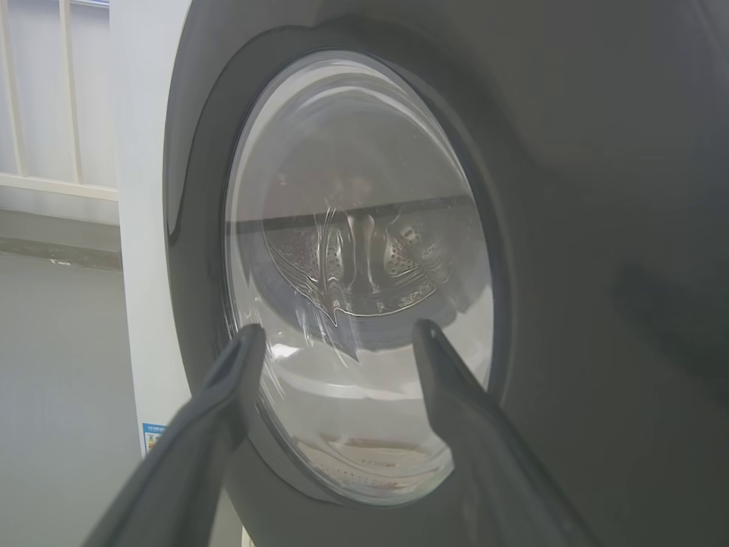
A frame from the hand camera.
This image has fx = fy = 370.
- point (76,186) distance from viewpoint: 110.7 centimetres.
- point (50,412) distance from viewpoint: 64.2 centimetres.
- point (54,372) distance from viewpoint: 73.2 centimetres.
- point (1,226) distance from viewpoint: 112.1 centimetres.
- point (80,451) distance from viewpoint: 58.9 centimetres.
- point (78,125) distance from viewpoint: 103.5 centimetres.
